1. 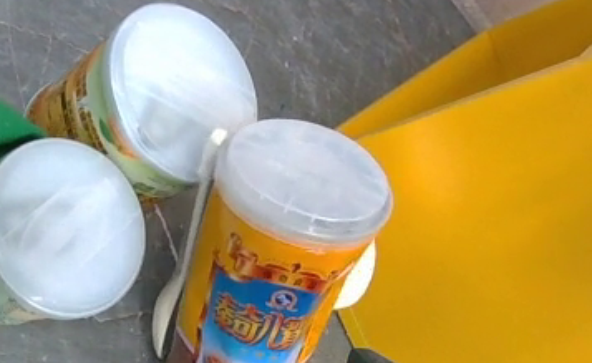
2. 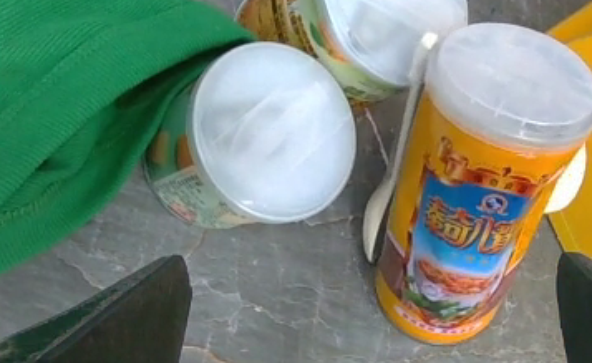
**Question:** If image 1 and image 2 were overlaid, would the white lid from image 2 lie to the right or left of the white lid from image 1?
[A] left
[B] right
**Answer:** B

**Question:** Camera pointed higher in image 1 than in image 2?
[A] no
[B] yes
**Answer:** B

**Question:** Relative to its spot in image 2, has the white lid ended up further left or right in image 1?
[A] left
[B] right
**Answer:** A

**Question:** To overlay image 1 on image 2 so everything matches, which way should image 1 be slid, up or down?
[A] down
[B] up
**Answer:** B

